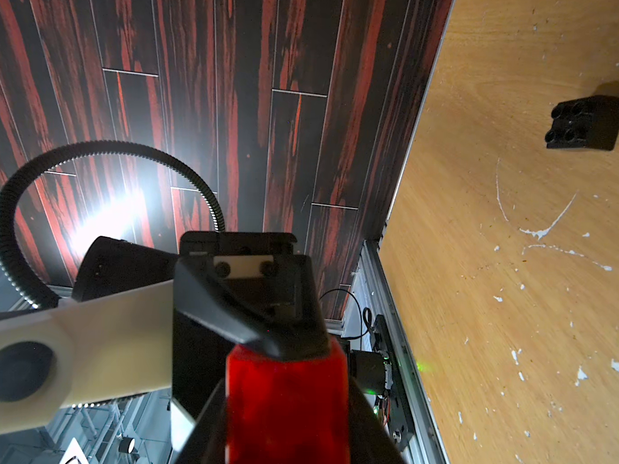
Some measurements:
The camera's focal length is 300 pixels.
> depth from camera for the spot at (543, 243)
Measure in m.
Around 0.266 meters
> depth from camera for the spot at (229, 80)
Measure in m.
Around 0.581 meters
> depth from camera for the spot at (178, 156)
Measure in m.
Around 0.669 meters
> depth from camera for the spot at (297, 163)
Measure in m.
Around 0.665 meters
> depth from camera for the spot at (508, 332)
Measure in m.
Around 0.295 meters
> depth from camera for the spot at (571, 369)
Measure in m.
Around 0.235 meters
